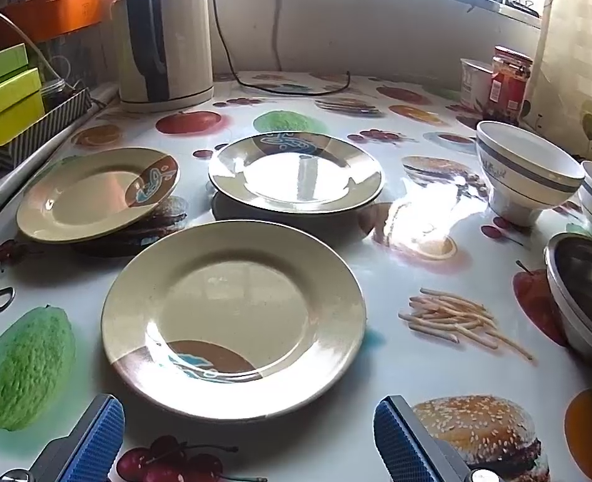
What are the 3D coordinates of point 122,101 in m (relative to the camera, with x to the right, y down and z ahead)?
(-0.249, -0.218, 0.508)

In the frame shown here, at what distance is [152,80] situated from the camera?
0.470 meters

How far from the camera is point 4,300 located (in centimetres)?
21.3

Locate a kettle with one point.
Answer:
(163,29)

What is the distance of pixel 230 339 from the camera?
7.89 inches

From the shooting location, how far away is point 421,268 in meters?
0.261

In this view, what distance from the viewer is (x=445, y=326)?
0.221 meters

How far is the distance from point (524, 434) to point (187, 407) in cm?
17.8

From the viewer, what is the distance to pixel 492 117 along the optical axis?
1.793 ft

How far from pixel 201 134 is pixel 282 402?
1.125 ft

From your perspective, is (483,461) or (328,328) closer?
(483,461)

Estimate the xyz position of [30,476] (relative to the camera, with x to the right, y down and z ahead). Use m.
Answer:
(-0.056, 0.049, 0.055)

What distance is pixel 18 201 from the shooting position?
1.035 feet

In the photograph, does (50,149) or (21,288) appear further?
(50,149)

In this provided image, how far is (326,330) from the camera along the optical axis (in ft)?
0.670

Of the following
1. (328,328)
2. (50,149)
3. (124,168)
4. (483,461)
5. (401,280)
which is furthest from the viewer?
(50,149)

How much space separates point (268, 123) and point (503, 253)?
0.305 metres

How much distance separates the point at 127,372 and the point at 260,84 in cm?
56.1
